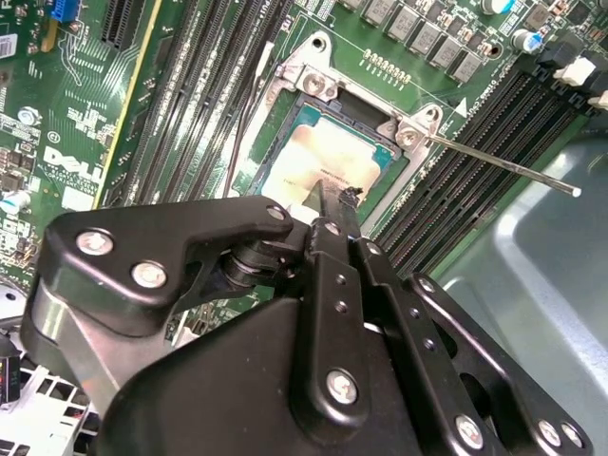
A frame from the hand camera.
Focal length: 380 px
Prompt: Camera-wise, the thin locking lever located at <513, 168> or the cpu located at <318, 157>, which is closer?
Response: thin locking lever

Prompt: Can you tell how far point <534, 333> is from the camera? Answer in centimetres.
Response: 15

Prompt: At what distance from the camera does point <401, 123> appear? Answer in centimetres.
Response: 16

